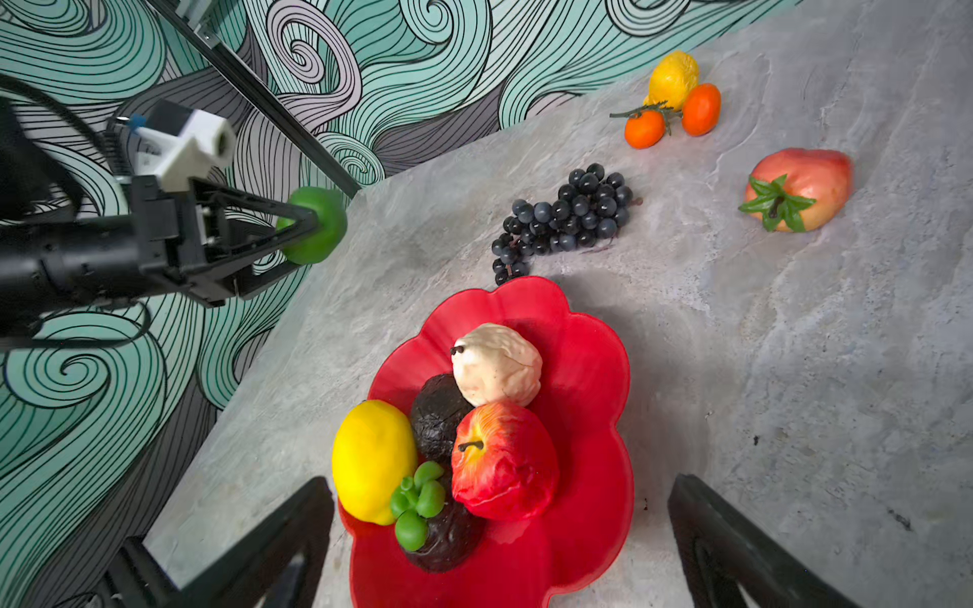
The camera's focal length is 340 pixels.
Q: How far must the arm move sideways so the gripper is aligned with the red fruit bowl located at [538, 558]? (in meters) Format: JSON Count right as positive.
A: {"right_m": 0.025}
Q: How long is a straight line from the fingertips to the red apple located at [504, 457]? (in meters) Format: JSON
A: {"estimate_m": 0.117}
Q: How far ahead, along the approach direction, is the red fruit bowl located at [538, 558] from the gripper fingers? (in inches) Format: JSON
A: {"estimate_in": 2.3}
